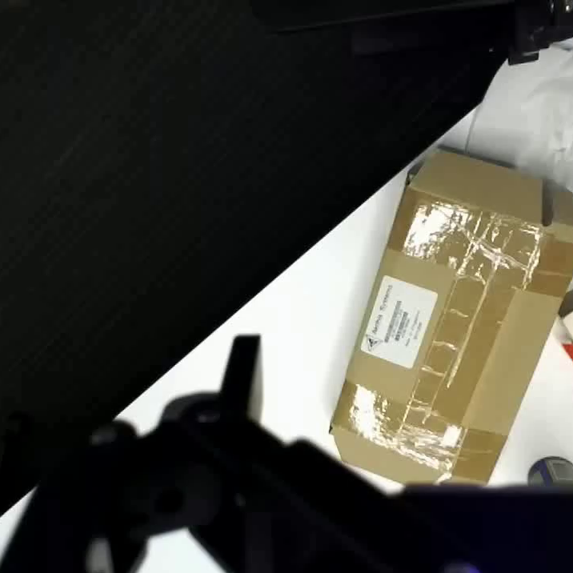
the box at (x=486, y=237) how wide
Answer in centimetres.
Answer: 15.3cm
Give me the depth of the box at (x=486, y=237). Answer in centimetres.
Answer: 48.2cm
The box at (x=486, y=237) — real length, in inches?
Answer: 12.1in
